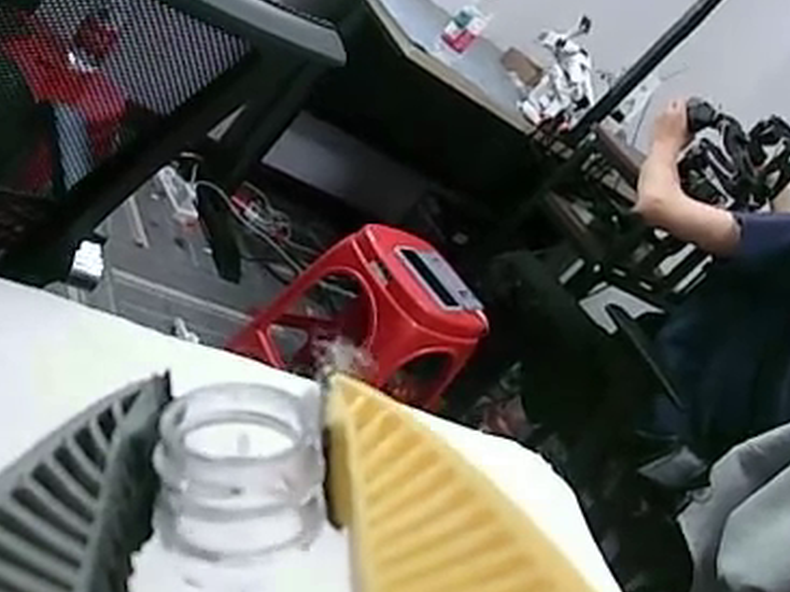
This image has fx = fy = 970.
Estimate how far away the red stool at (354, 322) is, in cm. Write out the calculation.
Physical size ≈ 36.2 cm
Opposite edges: (303, 271), (436, 404)
Apparent size = √((436 − 303)² + (404 − 271)²) = 188 px
Distance from the camera = focal length × physical size ÷ apparent size = 970 × 36.2 ÷ 188 = 186.8 cm
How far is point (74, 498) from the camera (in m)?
0.101
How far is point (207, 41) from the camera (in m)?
0.644
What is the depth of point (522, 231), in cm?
214.2
